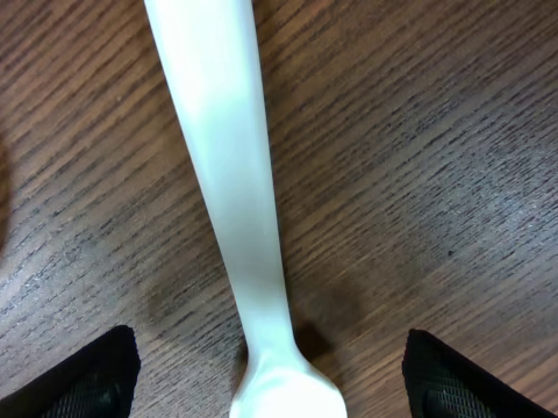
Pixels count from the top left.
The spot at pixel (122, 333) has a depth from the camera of 87mm.
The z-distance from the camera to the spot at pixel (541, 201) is 104mm.
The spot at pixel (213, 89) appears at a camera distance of 84mm.
